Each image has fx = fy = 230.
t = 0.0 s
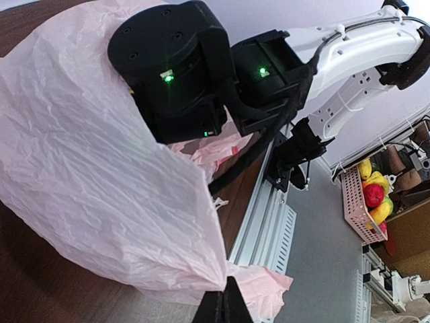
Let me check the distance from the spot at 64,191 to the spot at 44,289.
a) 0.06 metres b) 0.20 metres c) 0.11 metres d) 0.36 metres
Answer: b
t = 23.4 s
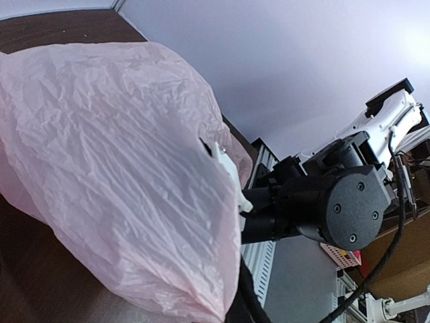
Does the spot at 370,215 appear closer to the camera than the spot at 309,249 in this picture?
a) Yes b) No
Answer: a
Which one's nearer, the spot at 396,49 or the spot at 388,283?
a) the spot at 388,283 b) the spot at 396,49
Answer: b
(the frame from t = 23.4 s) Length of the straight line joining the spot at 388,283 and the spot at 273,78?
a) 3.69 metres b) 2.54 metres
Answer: b
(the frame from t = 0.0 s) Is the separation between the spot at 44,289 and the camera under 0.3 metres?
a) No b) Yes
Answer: b
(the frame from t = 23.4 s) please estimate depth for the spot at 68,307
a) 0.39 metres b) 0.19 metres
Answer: b
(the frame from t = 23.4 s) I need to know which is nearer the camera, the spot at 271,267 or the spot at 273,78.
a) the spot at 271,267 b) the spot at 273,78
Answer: a
